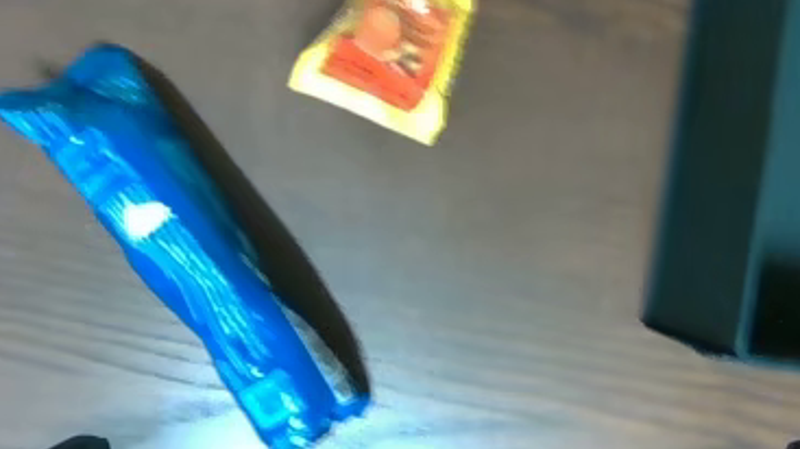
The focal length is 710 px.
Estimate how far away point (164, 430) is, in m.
0.307
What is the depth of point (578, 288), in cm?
32.5
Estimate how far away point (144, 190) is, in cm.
26.4
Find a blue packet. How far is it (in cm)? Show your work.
Location: (97, 118)
Edges: (58, 79), (329, 428)
Size in pixels = √((329 − 58)² + (428 − 79)²) = 442 px
Physical size ≈ 17.6 cm
Distance from the camera = focal length × physical size ÷ size in pixels = 710 × 17.6 ÷ 442 = 28.3 cm
